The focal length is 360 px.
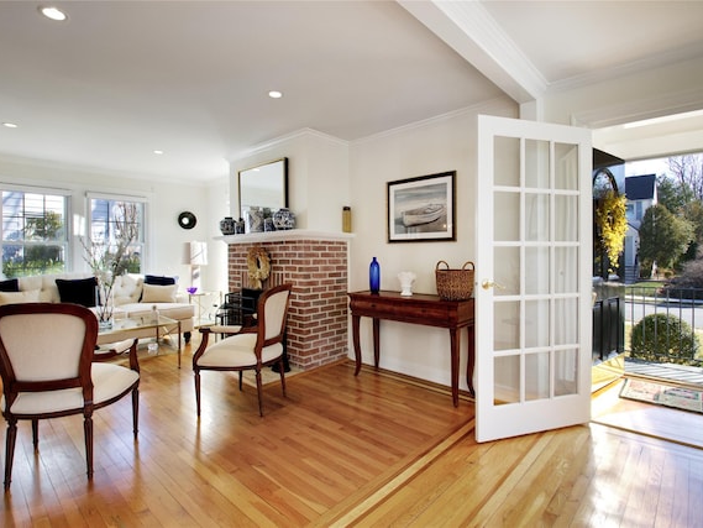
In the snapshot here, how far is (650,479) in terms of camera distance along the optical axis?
185cm

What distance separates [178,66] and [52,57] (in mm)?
766

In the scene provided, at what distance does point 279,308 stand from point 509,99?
2.50 m

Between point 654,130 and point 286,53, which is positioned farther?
point 654,130

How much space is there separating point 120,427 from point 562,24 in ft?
12.4

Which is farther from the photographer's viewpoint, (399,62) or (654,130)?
(654,130)

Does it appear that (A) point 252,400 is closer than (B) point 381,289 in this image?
Yes

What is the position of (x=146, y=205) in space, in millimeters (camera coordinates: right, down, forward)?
(-3309, -941, 6076)

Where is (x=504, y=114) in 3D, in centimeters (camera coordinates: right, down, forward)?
(125, -122, 291)

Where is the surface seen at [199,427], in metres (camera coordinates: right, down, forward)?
(-1.05, 1.13, 2.58)

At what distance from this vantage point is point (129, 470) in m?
2.10

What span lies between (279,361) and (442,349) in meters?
1.47

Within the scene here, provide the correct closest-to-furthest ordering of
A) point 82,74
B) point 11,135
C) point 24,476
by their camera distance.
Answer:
point 24,476 → point 82,74 → point 11,135

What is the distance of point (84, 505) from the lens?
1814 mm

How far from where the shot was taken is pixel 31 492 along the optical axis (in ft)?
6.29

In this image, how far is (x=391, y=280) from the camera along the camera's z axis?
12.4 ft

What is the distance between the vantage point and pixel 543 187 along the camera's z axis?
247cm

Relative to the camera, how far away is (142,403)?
9.92 ft

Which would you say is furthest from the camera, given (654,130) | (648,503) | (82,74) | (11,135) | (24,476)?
(11,135)

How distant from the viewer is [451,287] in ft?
9.56

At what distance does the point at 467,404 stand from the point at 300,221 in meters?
2.37

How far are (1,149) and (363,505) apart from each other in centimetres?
577

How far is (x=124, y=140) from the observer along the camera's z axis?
4.24 meters
